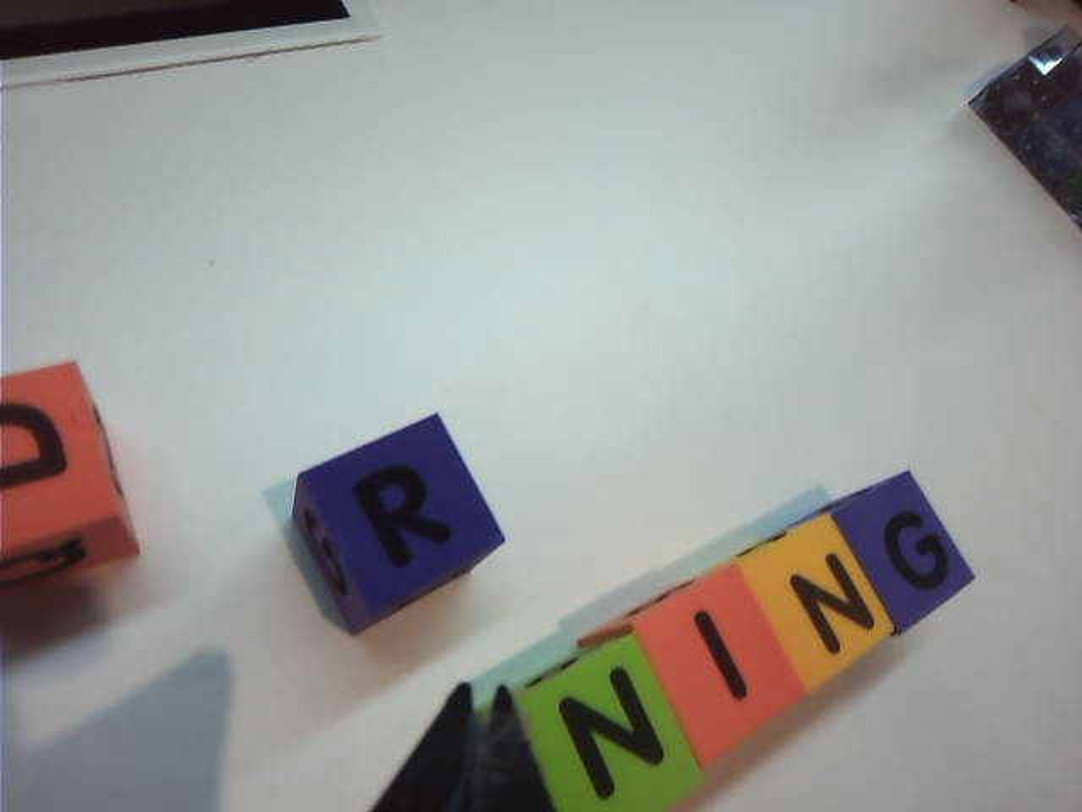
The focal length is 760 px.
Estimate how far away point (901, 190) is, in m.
0.479
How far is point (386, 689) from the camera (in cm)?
27.3
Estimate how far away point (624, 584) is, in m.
0.319
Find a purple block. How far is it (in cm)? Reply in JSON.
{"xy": [393, 515], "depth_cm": 24.6}
